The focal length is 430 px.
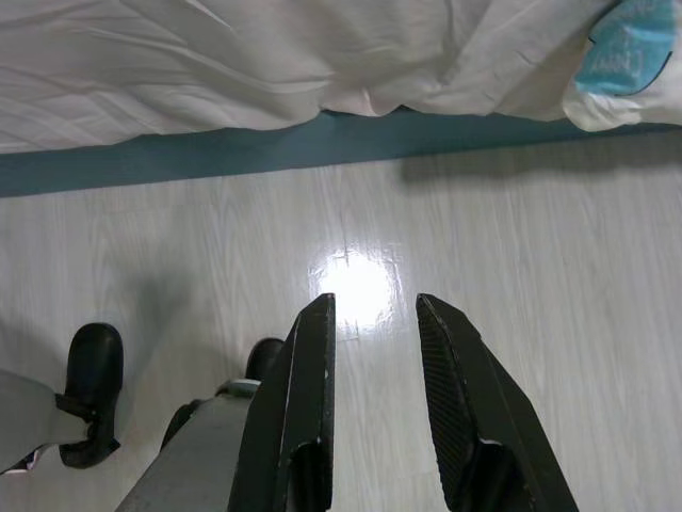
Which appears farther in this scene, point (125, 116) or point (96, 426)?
point (96, 426)

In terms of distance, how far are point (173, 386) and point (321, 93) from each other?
46.0 cm

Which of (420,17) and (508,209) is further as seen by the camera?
(508,209)

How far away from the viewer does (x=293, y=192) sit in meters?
0.655

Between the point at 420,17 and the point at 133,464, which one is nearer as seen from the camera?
the point at 420,17

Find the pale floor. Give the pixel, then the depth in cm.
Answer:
[512, 268], 69.2 cm

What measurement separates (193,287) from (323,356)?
58.3 cm

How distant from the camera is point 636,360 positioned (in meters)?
0.711

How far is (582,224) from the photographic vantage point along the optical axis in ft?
2.364

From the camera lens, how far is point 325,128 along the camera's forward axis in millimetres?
521

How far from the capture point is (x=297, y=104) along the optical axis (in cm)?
40.9

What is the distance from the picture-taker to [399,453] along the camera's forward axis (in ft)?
2.110

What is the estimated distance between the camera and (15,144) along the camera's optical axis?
1.325ft

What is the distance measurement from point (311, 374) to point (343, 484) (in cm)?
64.3

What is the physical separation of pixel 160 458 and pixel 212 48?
0.278 metres

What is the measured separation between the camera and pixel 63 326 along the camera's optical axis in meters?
0.599

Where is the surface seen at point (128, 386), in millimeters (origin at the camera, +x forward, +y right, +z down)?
(604, -304, 196)

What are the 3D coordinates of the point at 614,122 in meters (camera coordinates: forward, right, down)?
(0.336, 0.218, -0.101)
